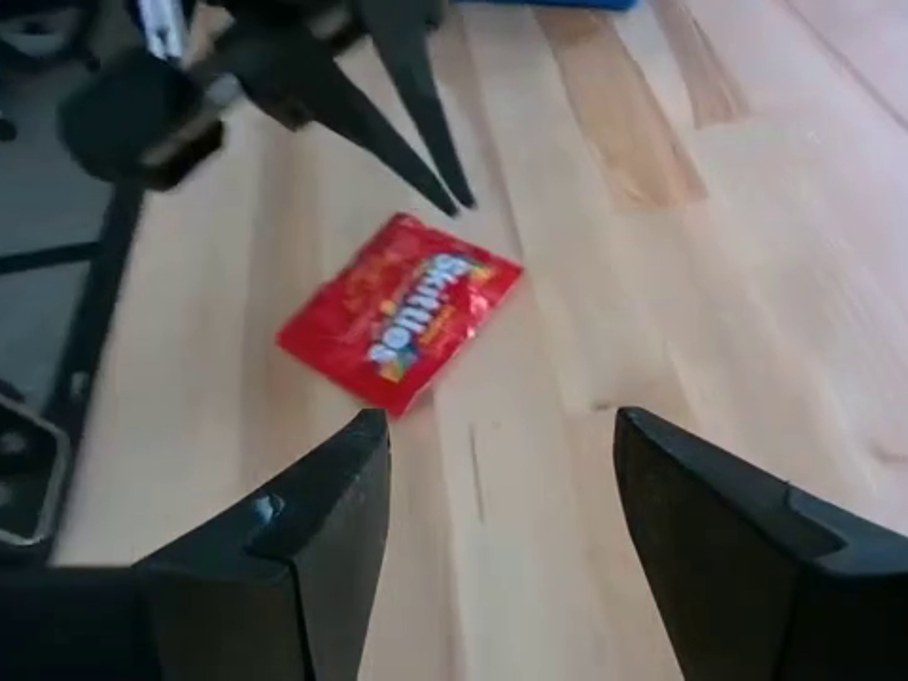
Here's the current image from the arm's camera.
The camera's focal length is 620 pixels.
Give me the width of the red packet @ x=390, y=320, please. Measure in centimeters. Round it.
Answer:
8 cm
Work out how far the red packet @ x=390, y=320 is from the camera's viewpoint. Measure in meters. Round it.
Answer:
0.25 m
